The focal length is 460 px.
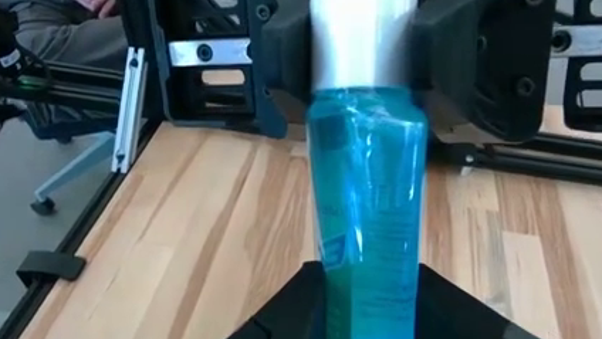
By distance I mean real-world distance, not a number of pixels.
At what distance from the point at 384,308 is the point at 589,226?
0.544 meters

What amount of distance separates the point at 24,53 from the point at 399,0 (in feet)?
2.362

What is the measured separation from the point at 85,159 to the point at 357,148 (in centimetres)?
171.1

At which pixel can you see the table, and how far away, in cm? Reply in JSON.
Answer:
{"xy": [196, 246], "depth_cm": 48.7}

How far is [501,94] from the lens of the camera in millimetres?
134

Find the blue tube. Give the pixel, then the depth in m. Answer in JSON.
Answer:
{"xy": [365, 231], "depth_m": 0.088}

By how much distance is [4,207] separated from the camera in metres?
1.586

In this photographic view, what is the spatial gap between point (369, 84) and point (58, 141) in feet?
6.469

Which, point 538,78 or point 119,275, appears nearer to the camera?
point 538,78

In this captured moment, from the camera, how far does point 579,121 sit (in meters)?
0.143

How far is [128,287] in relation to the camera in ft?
1.472

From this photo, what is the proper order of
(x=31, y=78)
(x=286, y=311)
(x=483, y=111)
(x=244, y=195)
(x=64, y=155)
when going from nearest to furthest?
(x=286, y=311) → (x=483, y=111) → (x=244, y=195) → (x=31, y=78) → (x=64, y=155)

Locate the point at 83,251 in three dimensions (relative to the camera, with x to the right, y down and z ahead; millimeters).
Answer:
(-224, 85, 478)

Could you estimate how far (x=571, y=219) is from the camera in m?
0.531

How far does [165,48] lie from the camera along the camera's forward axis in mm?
174

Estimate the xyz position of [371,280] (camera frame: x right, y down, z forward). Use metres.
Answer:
(0.014, 0.022, 0.088)

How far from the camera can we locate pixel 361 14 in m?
0.092

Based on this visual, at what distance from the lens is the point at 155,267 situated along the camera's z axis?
466mm

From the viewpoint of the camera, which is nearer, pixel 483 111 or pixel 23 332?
pixel 483 111
